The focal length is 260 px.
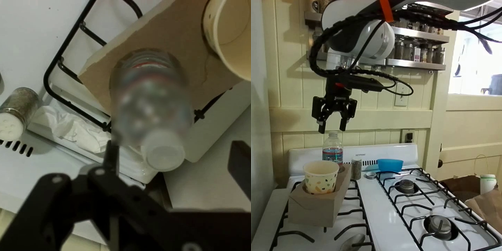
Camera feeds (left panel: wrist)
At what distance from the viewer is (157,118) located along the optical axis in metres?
0.178

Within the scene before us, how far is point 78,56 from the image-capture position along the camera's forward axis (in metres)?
0.361

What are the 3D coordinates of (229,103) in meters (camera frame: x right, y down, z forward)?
(0.167, -0.036, 0.411)

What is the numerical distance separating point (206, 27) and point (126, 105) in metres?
0.108

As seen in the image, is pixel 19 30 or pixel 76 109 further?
pixel 76 109

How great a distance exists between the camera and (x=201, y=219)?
9.2cm

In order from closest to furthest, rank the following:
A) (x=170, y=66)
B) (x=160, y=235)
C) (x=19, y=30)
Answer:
(x=160, y=235) → (x=170, y=66) → (x=19, y=30)

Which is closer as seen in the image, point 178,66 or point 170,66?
point 170,66

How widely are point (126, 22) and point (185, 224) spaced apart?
31.5cm

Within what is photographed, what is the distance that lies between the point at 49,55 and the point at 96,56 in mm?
116

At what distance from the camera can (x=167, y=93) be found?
190mm

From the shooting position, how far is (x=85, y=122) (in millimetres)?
415

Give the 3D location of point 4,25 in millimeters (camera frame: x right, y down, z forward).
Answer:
(-162, -135, 346)

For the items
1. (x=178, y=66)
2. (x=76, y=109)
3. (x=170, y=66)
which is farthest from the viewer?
(x=76, y=109)

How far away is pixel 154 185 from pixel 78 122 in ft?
0.741

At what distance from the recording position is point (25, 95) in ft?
1.199

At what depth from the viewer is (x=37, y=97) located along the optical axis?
1.289 ft

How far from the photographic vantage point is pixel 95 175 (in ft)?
0.383

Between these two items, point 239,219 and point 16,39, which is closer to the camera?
point 239,219

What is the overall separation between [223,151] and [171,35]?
261 millimetres

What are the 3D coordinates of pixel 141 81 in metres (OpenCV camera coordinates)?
(0.013, -0.035, 0.202)

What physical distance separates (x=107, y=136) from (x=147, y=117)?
0.805 feet

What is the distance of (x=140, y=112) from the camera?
0.185 metres
